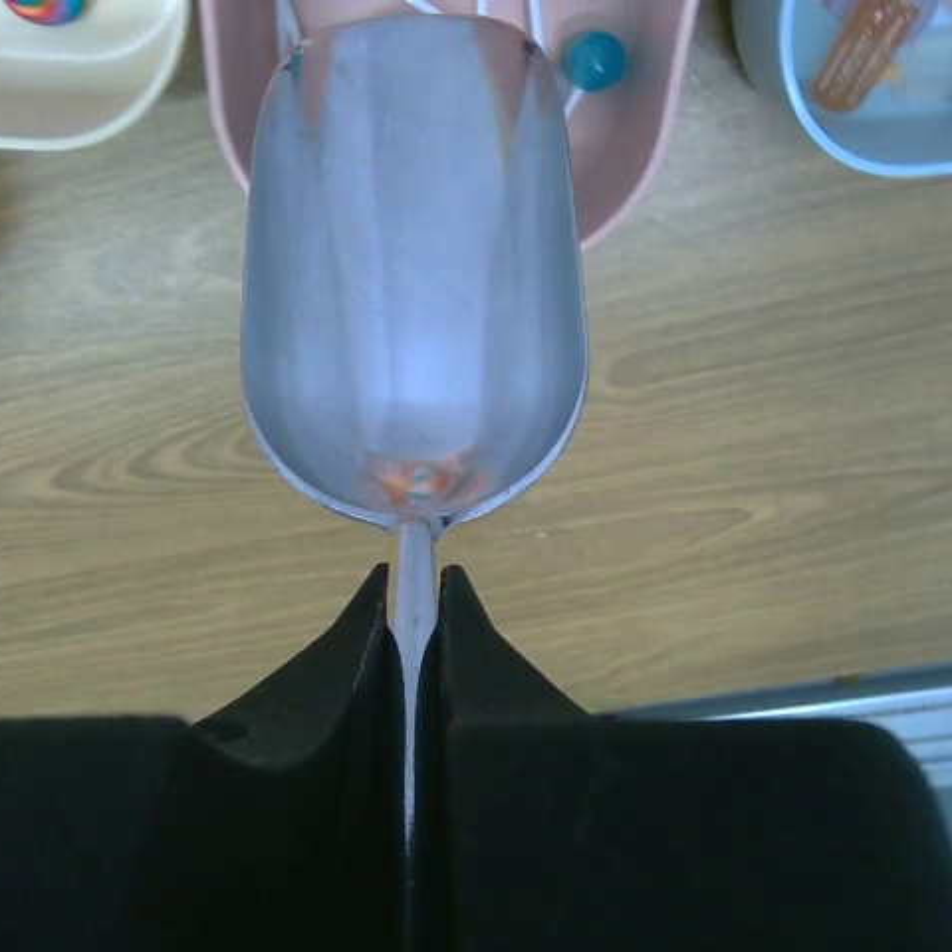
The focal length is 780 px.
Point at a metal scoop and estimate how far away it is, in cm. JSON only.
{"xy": [413, 346], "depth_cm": 11.9}
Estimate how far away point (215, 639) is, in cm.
34.1
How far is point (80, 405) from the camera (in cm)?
26.4
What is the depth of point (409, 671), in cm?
9.5
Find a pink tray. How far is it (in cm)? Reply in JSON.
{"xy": [619, 127], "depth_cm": 19.3}
